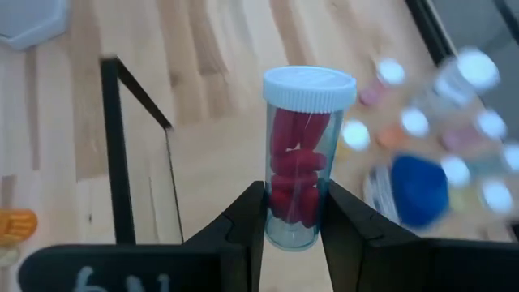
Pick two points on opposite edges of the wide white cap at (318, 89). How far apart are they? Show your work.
Real size ≈ 2.4 cm
Endpoints: (264, 86), (356, 92)
Size in the image = √((356 - 264)² + (92 - 86)²) = 92 px
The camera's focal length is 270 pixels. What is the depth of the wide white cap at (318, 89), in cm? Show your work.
Depth = focal length · real size / size in the image = 270 · 2.4 / 92 = 7.0 cm
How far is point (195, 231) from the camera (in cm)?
28.2
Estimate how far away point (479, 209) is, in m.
0.306
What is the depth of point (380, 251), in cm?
5.7
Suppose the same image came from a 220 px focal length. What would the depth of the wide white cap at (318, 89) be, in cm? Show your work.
Depth = focal length · real size / size in the image = 220 · 2.4 / 92 = 5.7 cm
